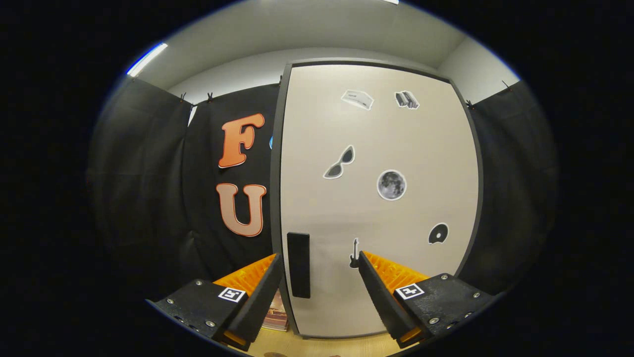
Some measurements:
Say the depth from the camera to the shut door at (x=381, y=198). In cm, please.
21.6 cm

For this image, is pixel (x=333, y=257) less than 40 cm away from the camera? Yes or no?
yes

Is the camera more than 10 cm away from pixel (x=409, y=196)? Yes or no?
yes

